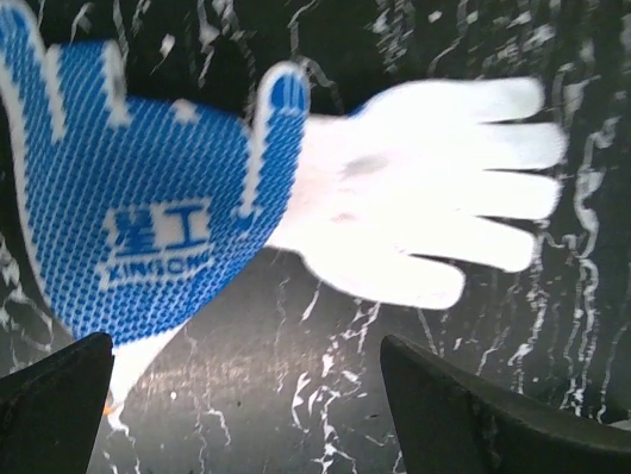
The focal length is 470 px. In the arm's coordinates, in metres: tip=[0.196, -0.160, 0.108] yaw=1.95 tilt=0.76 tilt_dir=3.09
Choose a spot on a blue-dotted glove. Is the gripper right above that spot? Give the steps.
Blue-dotted glove: pixel (150, 198)
Where the gripper would land: (193, 300)
Offset right in the picture ≈ -0.019 m
Offset up in the picture ≈ 0.045 m
Picture right, in the arm's axes = (cos(yaw), sin(yaw)) = (cos(1.95), sin(1.95)) = (-0.370, 0.929)
Picture up, in the arm's axes = (-sin(yaw), cos(yaw)) = (-0.929, -0.370)
Move = offset right × picture right + offset up × picture up = -0.019 × (-0.370, 0.929) + 0.045 × (-0.929, -0.370) = (-0.035, -0.034) m
Target = tip + move = (0.196, -0.160) + (-0.035, -0.034) = (0.161, -0.194) m
Length of the move = √((-0.035)² + (-0.034)²) = 0.049 m
Lined up (within 0.02 m)? 0.049 ≥ 0.02, so no
